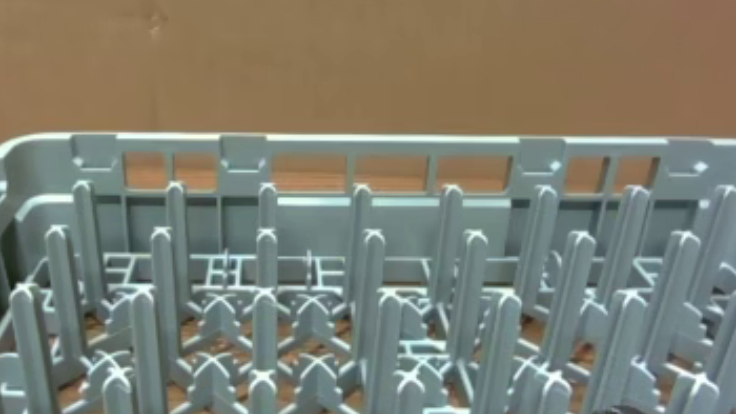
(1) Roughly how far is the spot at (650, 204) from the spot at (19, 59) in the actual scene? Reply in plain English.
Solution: Somewhere around 50.7 cm.
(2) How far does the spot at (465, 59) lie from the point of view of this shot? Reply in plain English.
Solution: The spot at (465, 59) sits about 59.9 cm away.
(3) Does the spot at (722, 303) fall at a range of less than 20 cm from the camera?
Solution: No.
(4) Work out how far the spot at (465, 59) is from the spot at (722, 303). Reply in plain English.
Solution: About 27.2 cm.
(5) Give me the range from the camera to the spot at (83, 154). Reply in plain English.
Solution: Somewhere near 39.4 cm.
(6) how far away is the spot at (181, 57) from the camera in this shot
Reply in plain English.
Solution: Roughly 57.6 cm from the viewpoint.
